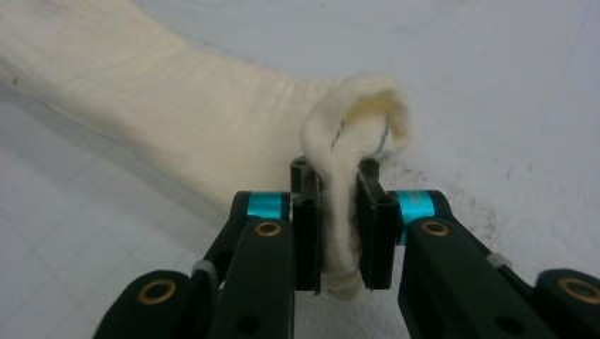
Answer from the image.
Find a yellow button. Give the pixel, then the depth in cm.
not in view
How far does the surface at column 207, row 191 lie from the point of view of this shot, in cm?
12.1
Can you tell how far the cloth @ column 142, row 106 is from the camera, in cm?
15.2
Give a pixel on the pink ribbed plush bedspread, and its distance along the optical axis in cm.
pink ribbed plush bedspread not found
